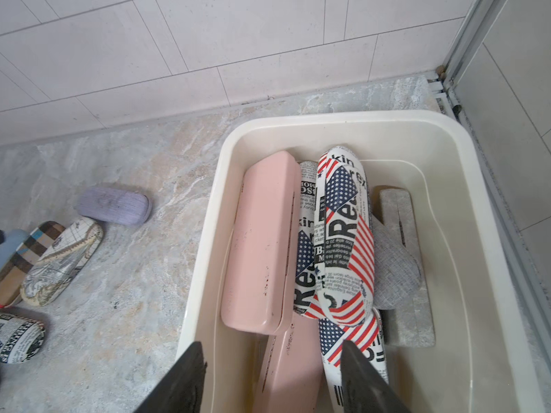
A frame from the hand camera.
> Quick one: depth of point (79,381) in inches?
13.2 in.
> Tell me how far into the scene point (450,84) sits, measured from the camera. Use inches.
18.9 in.
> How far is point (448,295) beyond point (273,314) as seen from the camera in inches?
1.1 in.
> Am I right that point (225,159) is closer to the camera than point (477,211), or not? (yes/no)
No.
